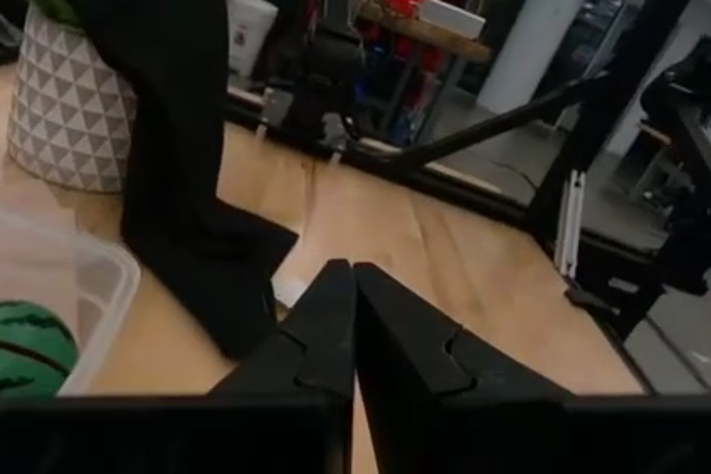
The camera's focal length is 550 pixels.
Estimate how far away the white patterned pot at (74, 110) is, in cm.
45.5
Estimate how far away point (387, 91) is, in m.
3.224
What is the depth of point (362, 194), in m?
0.695
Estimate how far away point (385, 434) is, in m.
0.080
